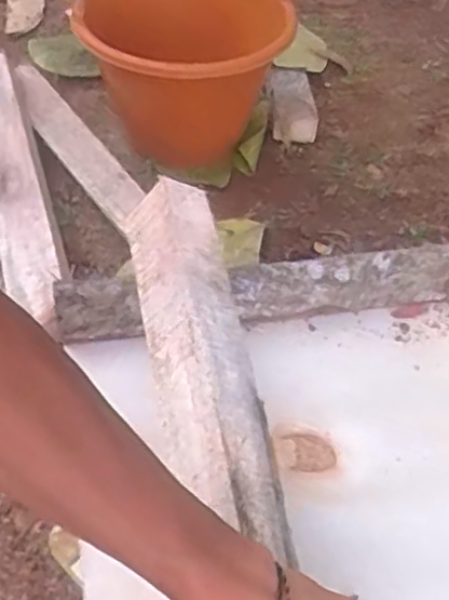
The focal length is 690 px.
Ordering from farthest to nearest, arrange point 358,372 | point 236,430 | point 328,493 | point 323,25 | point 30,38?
point 323,25 → point 30,38 → point 358,372 → point 328,493 → point 236,430

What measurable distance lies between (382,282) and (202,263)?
0.244 metres

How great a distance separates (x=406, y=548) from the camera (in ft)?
1.798

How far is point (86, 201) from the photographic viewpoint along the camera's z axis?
0.809 meters

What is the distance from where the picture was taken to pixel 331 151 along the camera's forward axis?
90.6cm

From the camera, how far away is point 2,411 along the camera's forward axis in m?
0.291

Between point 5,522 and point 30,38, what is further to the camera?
point 30,38

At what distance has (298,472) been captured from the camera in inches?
22.73

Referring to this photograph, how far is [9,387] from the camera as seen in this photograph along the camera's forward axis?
0.957 ft

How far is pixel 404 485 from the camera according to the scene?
1.908 feet

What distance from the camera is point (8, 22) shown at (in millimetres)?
1050

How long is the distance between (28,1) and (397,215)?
2.252 feet

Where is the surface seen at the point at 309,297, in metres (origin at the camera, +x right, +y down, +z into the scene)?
(0.080, -0.003, 0.662)

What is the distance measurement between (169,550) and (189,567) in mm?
12

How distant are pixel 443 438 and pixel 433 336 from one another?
112mm

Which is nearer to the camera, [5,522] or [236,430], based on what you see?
[236,430]

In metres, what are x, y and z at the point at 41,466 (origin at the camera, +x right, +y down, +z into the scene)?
(-0.079, 0.071, 0.300)

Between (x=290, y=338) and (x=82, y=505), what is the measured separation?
372 millimetres

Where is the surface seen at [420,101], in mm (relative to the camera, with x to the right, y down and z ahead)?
(282, -287, 996)

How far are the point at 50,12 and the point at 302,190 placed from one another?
21.53 inches

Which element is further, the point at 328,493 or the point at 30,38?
the point at 30,38

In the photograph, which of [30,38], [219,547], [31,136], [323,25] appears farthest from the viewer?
[323,25]

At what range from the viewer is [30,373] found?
0.972ft
